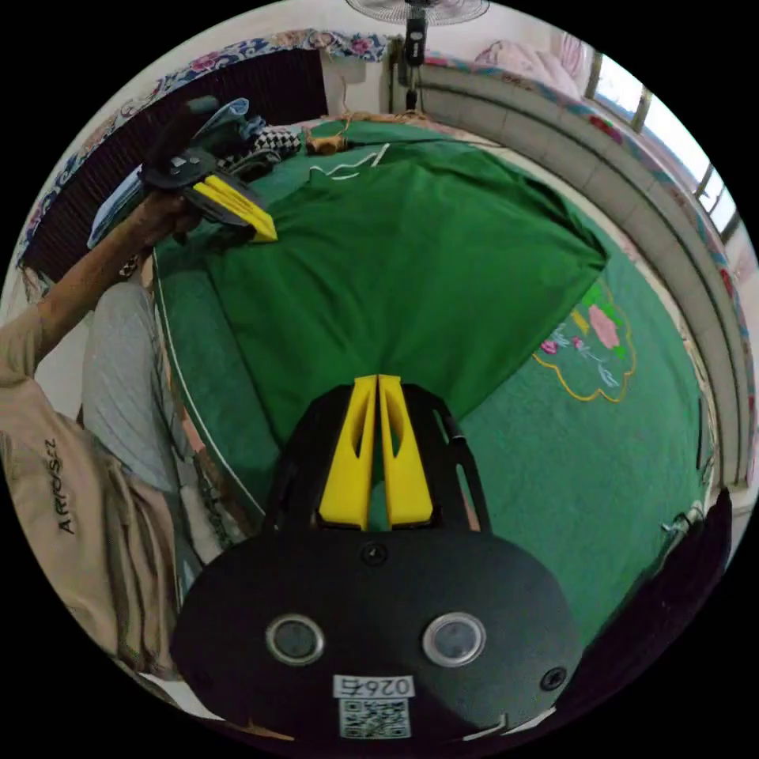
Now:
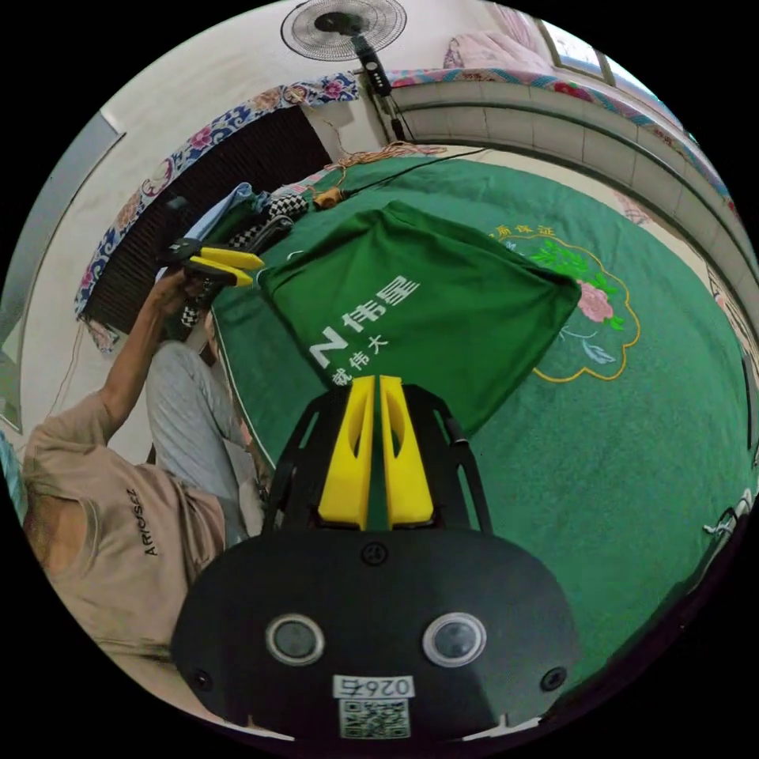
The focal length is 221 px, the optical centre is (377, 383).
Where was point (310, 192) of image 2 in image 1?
[304, 134]
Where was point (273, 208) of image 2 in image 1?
[260, 139]
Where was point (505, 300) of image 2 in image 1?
[545, 308]
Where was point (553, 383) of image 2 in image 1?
[578, 401]
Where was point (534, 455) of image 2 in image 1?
[563, 471]
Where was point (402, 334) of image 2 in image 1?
[443, 321]
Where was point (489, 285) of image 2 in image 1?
[530, 287]
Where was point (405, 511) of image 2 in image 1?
on the gripper
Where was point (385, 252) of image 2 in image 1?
[412, 214]
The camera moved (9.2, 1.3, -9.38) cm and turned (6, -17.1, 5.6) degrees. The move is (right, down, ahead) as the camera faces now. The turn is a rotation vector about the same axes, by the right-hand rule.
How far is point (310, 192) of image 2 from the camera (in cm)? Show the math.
Same point in image 1: (304, 134)
Lens distortion: too large to triangulate
Depth ≈ 69.6 cm
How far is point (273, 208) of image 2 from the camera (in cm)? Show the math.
Same point in image 1: (260, 139)
Lens distortion: too large to triangulate
Depth ≈ 51.9 cm
